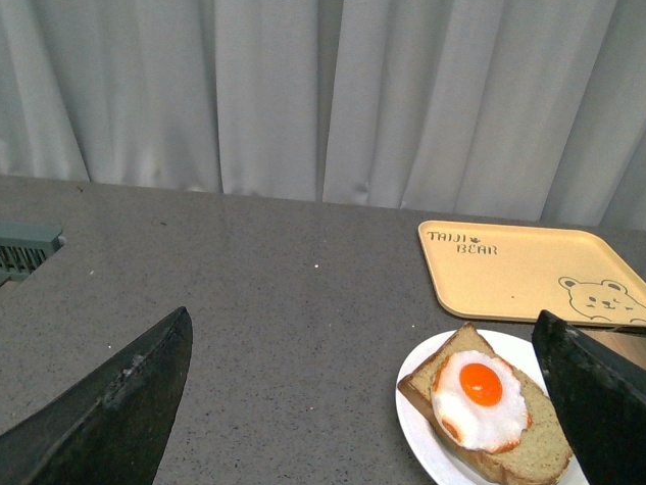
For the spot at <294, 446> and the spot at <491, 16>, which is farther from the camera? the spot at <491, 16>
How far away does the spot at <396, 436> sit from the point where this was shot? approximately 0.366 metres
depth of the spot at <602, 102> approximately 0.631 metres
